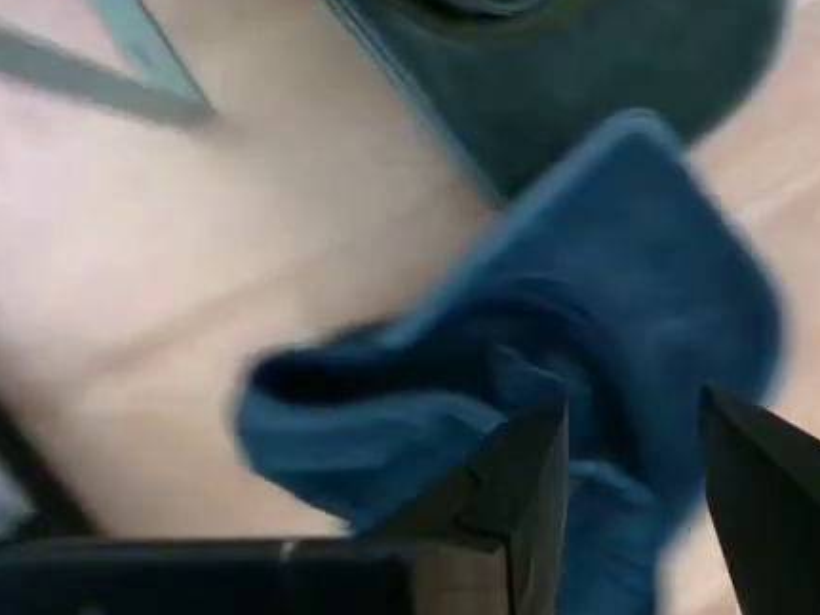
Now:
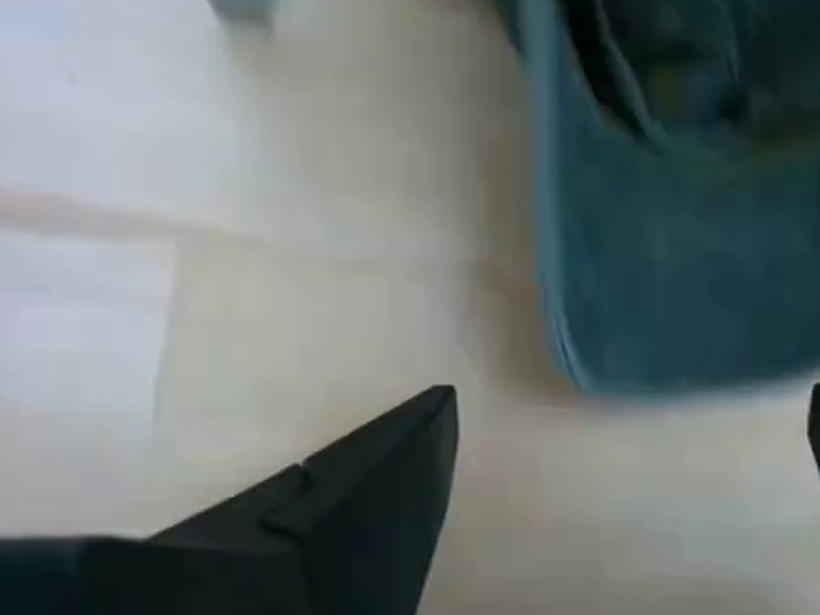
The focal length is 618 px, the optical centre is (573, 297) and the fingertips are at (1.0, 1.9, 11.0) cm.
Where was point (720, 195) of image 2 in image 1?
[590, 10]
